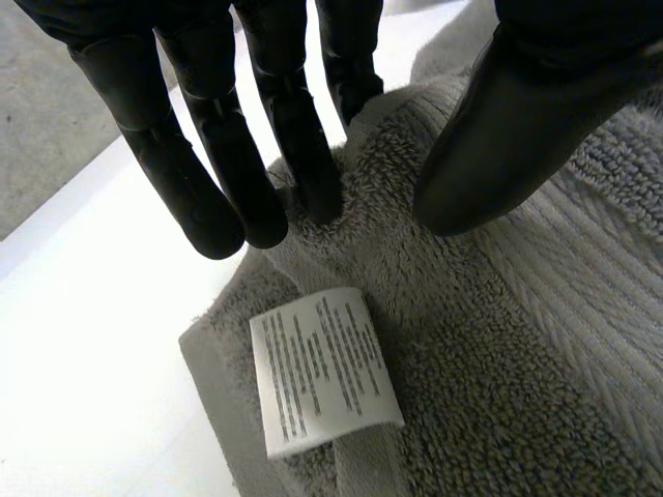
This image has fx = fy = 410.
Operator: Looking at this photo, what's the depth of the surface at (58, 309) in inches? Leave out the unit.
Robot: 13.7
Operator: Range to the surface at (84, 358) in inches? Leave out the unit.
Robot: 11.6
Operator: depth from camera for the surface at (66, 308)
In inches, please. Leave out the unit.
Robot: 13.5
